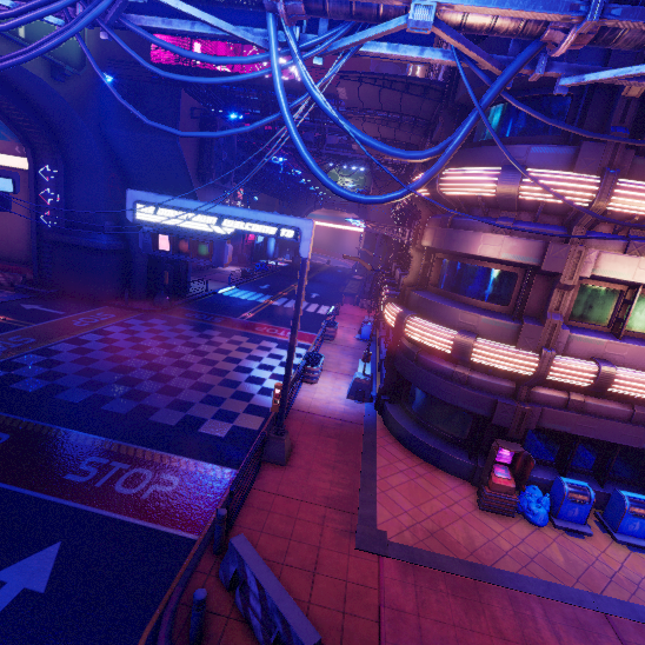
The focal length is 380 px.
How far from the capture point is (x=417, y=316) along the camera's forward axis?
42.8ft

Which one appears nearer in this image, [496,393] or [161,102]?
[496,393]

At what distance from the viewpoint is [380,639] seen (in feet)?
22.5

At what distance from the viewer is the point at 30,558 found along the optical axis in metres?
7.34

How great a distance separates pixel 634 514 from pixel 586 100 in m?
11.3

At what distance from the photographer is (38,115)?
21.5m

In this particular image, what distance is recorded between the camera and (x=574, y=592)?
8.64 metres

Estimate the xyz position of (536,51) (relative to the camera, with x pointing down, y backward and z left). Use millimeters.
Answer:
(-4794, -6938, -3780)

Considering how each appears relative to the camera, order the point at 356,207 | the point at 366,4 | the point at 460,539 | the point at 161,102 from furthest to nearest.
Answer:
1. the point at 356,207
2. the point at 161,102
3. the point at 460,539
4. the point at 366,4

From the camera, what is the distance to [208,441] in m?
12.2

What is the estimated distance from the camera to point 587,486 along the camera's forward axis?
36.0 feet

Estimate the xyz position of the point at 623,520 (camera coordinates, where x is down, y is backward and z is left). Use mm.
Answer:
(5654, -10703, -8520)

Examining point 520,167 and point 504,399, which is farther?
point 504,399

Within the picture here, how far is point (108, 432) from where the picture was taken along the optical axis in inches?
463

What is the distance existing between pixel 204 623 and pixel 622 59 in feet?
48.1

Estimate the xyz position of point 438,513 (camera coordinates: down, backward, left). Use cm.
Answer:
(539, -1046, -324)

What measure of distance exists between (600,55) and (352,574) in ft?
43.9

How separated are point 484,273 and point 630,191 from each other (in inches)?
152

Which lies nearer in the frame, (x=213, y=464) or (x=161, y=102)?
(x=213, y=464)

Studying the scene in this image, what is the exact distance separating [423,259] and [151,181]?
20596 mm

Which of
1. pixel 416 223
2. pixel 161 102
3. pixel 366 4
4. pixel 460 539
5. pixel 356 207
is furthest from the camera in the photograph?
pixel 356 207

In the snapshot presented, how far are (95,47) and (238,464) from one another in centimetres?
2452

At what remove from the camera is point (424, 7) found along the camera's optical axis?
6186 millimetres
